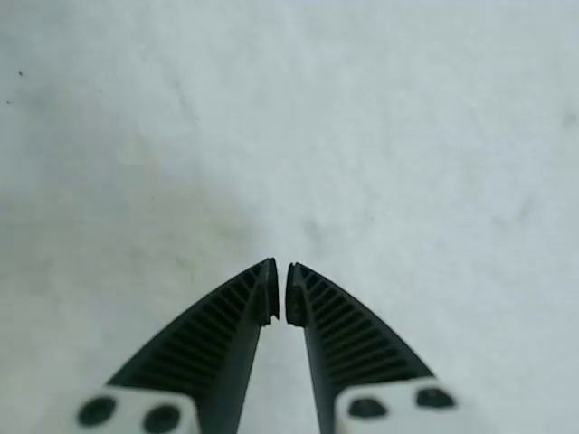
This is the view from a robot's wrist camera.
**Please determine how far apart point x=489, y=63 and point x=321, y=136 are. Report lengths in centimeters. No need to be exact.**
6

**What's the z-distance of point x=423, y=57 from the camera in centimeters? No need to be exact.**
13

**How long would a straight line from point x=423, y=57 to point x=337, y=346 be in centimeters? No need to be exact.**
9

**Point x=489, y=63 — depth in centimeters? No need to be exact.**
13

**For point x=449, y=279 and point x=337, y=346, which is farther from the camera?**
point x=449, y=279

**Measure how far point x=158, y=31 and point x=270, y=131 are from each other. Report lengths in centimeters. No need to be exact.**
5

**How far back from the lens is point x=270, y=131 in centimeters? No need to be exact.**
14

